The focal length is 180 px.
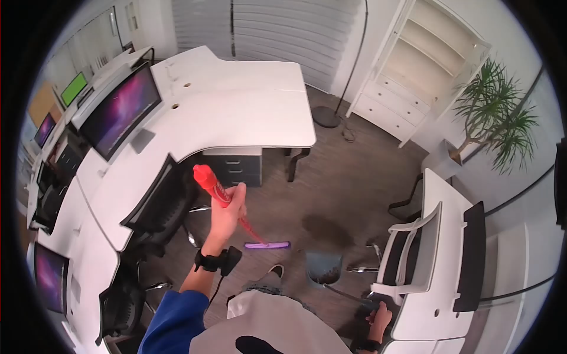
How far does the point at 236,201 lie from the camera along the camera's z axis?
303 mm

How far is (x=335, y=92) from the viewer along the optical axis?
2272 millimetres

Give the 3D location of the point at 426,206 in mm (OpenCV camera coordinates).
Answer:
(804, 139, 868)

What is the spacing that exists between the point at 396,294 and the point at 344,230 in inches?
32.46

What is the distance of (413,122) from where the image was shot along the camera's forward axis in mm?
1686

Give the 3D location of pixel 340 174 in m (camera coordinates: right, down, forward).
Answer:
(0.492, -0.098, 1.818)

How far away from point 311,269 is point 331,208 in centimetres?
67.3

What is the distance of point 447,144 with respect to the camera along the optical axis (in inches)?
55.33

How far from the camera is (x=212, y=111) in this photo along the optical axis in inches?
39.47

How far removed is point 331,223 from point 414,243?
2.627ft

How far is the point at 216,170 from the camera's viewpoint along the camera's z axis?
4.843 feet

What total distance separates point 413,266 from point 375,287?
0.268 metres

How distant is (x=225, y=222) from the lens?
297 mm

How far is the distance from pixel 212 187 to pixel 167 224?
0.879 metres

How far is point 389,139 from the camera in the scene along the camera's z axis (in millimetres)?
2003

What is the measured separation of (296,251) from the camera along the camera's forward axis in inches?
54.41

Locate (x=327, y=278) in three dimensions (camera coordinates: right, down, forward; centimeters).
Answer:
(22.8, 62.1, 106.0)

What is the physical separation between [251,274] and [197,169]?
1340mm
